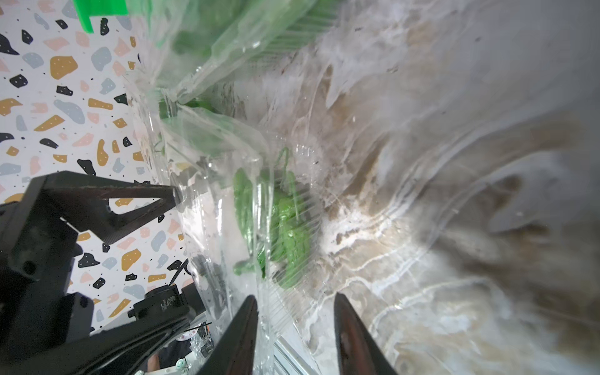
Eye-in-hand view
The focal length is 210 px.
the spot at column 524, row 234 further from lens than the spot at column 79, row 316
No.

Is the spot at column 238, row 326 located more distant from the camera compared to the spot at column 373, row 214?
No.

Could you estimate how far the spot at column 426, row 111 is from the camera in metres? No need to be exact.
0.09m.

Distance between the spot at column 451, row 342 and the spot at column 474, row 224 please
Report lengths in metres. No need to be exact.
0.06m.

